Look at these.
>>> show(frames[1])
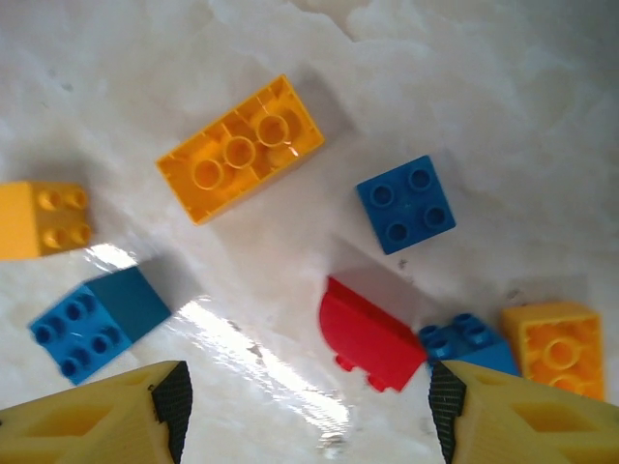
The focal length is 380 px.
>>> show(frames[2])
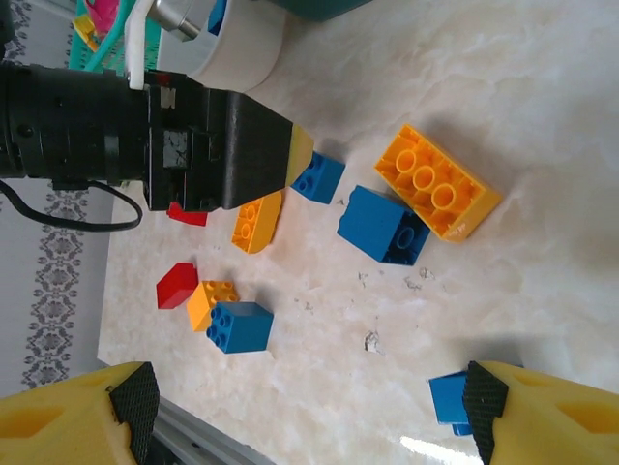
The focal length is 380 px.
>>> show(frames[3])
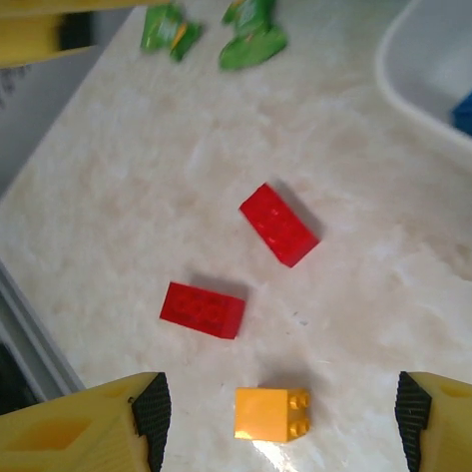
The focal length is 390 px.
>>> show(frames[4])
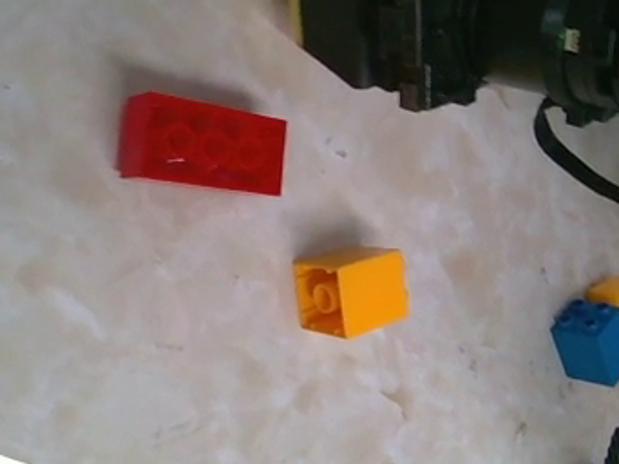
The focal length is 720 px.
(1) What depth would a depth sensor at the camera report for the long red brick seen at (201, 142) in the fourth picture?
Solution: around 27.0 cm
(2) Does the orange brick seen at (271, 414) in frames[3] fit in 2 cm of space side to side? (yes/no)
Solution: no
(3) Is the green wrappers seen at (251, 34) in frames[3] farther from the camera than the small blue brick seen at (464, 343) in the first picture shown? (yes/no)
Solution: yes
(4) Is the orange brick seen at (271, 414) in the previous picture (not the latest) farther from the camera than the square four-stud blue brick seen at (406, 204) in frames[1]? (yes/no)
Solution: yes
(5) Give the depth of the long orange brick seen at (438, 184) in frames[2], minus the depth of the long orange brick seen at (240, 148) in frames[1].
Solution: 3.7 cm
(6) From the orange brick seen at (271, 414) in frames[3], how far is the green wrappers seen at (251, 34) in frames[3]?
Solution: around 33.8 cm
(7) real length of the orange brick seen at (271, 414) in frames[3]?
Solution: around 4.9 cm
